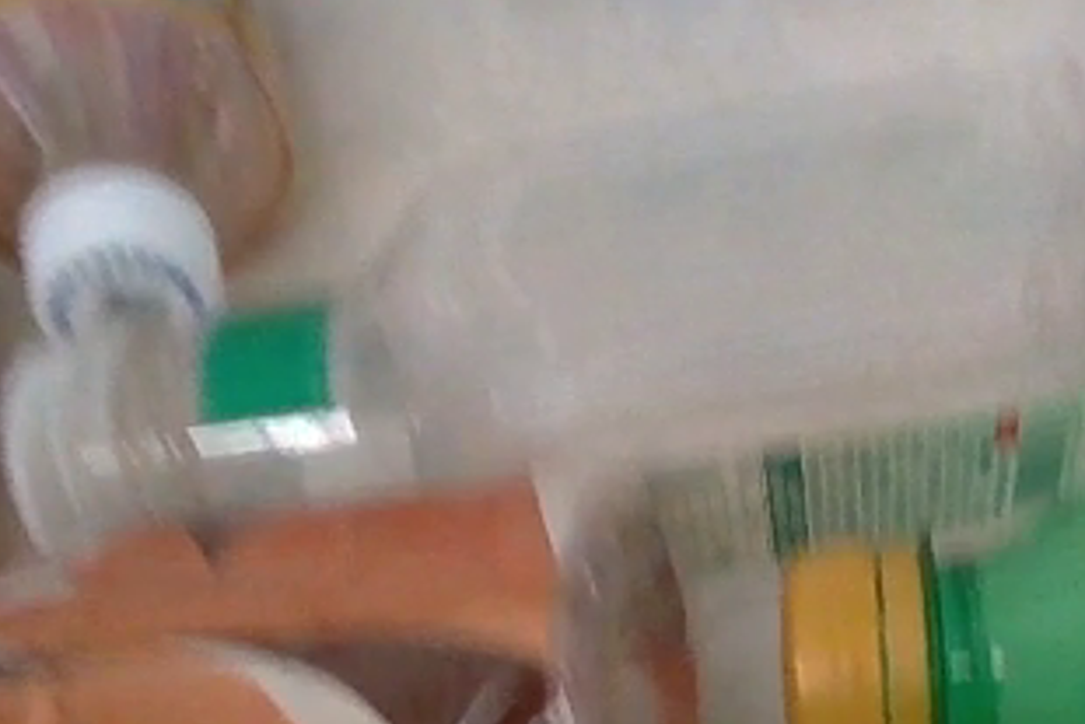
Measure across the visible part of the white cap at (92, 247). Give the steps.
True span ~ 3.0 cm
Edge pixels: (22, 255), (213, 235)
Span in pixels = sqrt((213 - 22)**2 + (255 - 235)**2) = 192 px
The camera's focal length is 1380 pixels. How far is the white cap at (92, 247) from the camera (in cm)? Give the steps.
Distance from the camera = focal length * true span / span in pixels = 1380 * 3.0 / 192 = 21.6 cm
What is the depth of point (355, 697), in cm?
14.3
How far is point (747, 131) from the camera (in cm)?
28.8
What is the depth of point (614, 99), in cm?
30.0
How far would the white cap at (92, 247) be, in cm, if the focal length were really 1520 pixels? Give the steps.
Distance from the camera = focal length * true span / span in pixels = 1520 * 3.0 / 192 = 23.8 cm
